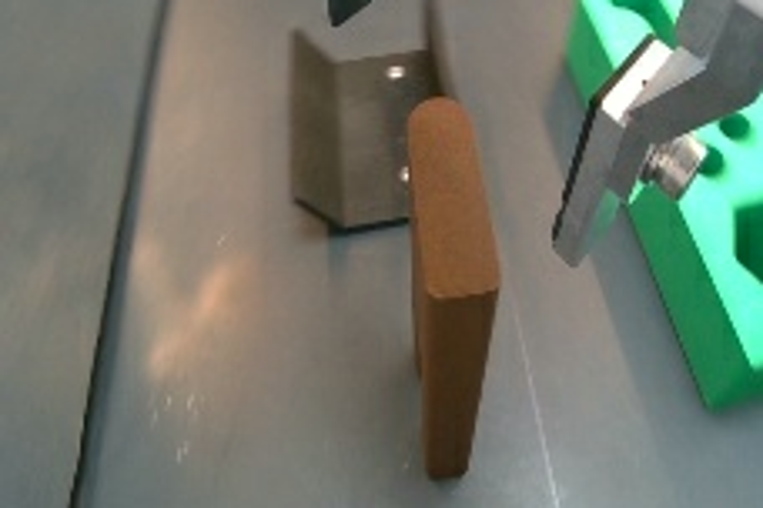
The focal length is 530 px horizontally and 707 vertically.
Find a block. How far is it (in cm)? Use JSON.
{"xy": [456, 269], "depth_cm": 16.2}
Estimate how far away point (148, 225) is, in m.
0.35
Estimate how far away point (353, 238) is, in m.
0.35
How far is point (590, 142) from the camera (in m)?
0.11
